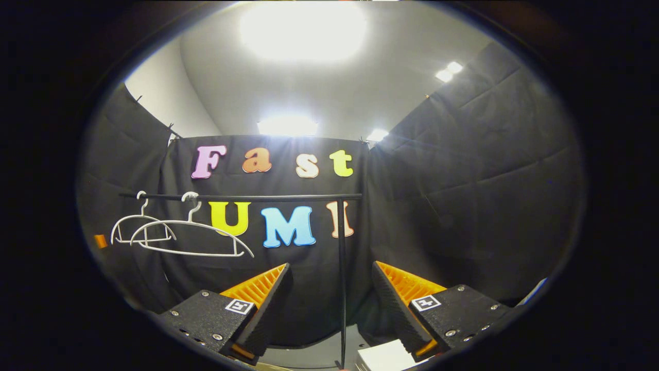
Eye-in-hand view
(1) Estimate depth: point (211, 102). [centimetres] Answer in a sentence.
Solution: Point (211, 102) is at a depth of 217.3 centimetres.
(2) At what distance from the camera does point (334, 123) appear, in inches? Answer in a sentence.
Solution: The distance from the camera to point (334, 123) is 142.3 inches.
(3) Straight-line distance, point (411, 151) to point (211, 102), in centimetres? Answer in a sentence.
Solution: A string stretched from point (411, 151) to point (211, 102) would measure 353.5 centimetres.
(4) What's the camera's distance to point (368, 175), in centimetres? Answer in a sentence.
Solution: From the viewpoint of this photo, point (368, 175) is 146.3 centimetres away.
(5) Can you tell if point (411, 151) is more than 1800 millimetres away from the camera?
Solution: No
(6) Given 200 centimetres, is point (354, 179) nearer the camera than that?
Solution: Yes
